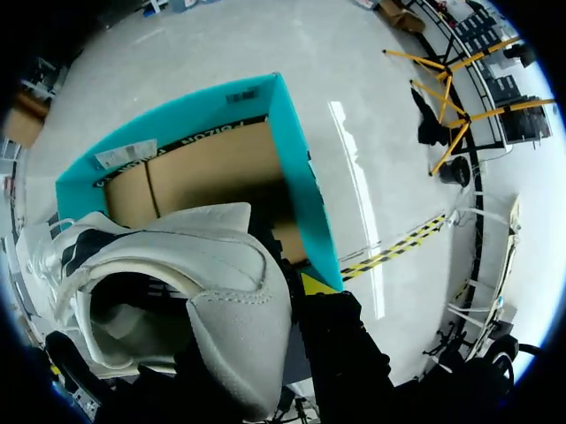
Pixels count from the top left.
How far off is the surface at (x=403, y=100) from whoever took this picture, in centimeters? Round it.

121 cm

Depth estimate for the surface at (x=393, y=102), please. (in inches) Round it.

47 in

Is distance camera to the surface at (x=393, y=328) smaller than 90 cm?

no

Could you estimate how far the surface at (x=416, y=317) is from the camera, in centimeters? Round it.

140 cm

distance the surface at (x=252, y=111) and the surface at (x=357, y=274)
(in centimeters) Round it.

130 cm

